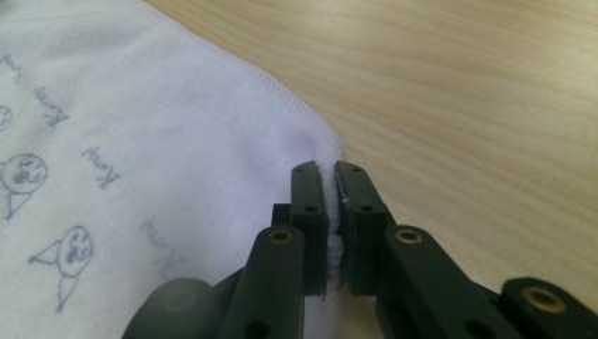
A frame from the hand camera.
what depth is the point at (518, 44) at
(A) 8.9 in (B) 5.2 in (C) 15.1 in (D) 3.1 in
B
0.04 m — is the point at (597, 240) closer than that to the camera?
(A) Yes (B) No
B
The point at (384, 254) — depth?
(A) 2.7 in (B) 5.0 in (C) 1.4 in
A
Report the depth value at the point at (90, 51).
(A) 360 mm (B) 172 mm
B
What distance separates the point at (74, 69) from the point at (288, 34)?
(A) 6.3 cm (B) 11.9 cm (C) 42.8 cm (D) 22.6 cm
B
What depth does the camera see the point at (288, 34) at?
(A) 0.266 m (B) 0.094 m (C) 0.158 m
C
